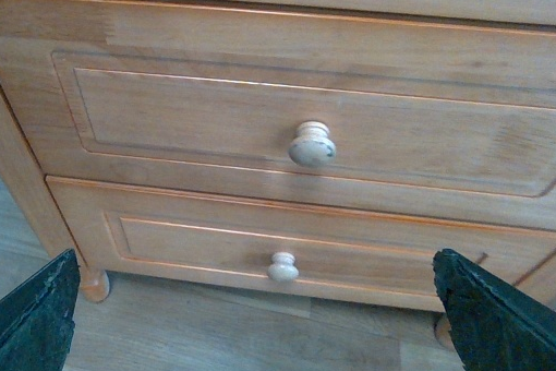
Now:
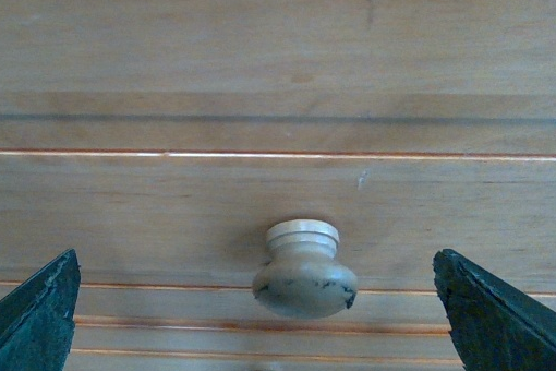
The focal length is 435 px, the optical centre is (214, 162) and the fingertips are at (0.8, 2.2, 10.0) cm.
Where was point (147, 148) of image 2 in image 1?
[253, 80]
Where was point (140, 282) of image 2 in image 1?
[228, 162]
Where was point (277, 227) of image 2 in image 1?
[301, 124]
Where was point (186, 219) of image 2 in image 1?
[261, 119]
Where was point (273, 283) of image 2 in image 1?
[298, 143]
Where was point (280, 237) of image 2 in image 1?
[302, 129]
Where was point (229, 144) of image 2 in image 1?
[289, 81]
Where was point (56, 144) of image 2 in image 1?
[216, 75]
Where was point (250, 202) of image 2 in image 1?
[291, 111]
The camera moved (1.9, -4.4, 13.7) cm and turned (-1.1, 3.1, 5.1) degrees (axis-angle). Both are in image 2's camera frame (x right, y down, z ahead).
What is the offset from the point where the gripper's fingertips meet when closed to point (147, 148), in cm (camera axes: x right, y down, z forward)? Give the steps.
Same point in image 1: (253, 80)
Lens distortion: small
With the camera's turn undone = (253, 80) rotated by (1.1, -3.1, -5.1) degrees = (222, 69)
Disparity in y = 69 − 148 = -79 px
Pixels from centre = 69 − 162 = -93 px
Depth = (focal length × move down − pixels from centre × move ahead) ÷ disparity = (435 × (-4.4) − (-93) × 13.7) ÷ (-79) = (-1914 − (-1274.1)) ÷ (-79) = -639.9 ÷ (-79) = 8.1 cm
Right of the camera = (x − centre x) × depth ÷ focal length = (147 − 214) × 8.1 ÷ 435 = -1.2 cm
Down from the camera = (y − centre y) × depth ÷ focal length = (148 − 162) × 8.1 ÷ 435 = -0.3 cm
Offset = (right, down, depth) − fingertips = (-1.2, -0.3, 8.1) − (0.8, 2.2, 10.0) = (-2.0, -2.5, -1.9) cm
If I closed now, would that point be between the fingertips? no
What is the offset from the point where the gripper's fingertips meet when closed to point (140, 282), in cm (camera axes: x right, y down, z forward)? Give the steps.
Same point in image 1: (228, 162)
Lens distortion: small
With the camera's turn undone = (228, 162) rotated by (1.1, -3.1, -5.1) degrees = (204, 153)
Disparity in y = 153 − 282 = -129 px
Pixels from centre = 153 − 162 = -9 px
Depth = (focal length × move down − pixels from centre × move ahead) ÷ disparity = (435 × (-4.4) − (-9) × 13.7) ÷ (-129) = (-1914 − (-123.3)) ÷ (-129) = -1790.7 ÷ (-129) = 13.9 cm
Right of the camera = (x − centre x) × depth ÷ focal length = (140 − 214) × 13.9 ÷ 435 = -2.4 cm
Down from the camera = (y − centre y) × depth ÷ focal length = (282 − 162) × 13.9 ÷ 435 = 3.8 cm
Offset = (right, down, depth) − fingertips = (-2.4, 3.8, 13.9) − (0.8, 2.2, 10.0) = (-3.2, 1.6, 3.9) cm
If I closed now, would that point be between the fingertips? no
